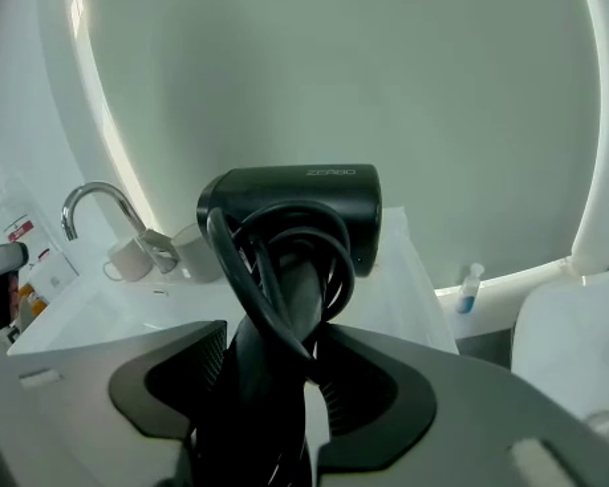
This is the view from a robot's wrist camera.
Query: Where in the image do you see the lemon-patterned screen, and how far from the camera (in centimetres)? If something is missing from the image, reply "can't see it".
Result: can't see it
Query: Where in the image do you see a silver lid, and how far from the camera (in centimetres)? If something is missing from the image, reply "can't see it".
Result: can't see it
Query: Does the point at (299, 353) appear deeper in the image than the point at (262, 161)?
Result: no
